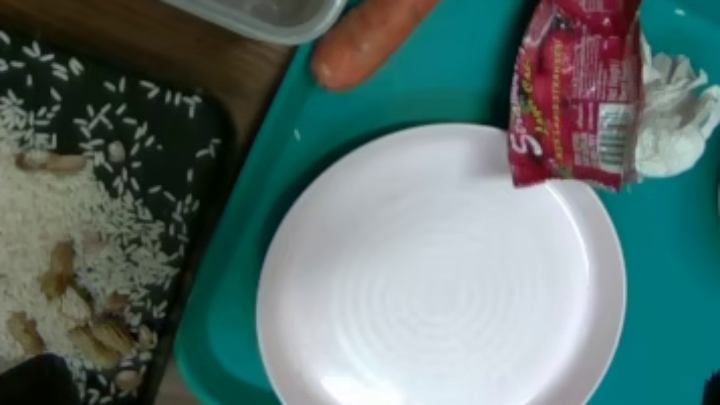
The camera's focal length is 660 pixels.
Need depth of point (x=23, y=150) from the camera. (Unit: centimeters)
Roughly 31.0 cm.
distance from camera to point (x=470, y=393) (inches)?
Roughly 14.0 in.
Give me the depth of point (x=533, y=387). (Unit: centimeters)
Roughly 35.6 cm.
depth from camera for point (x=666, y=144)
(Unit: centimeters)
Roughly 30.9 cm.
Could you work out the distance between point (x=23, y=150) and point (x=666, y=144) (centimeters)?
Roughly 30.5 cm.
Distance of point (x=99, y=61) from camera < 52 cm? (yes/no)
Yes.
